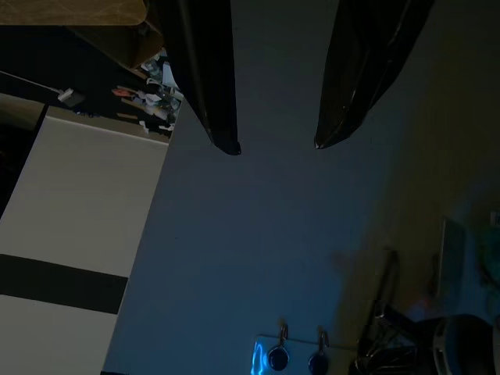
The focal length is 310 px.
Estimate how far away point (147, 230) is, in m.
0.352
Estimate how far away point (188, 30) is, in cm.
6.7
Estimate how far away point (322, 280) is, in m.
0.379
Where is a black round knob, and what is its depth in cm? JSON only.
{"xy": [318, 362], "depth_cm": 35.4}
